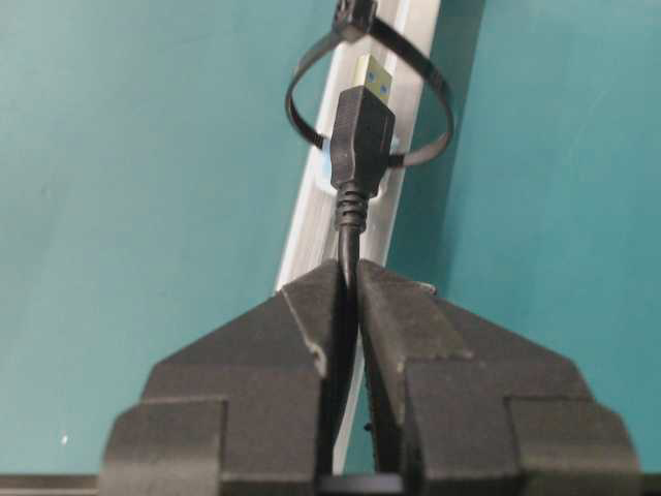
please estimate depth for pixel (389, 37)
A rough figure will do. ~131 mm
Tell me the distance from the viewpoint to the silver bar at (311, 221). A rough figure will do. ~194 mm
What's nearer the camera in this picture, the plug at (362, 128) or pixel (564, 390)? Pixel (564, 390)
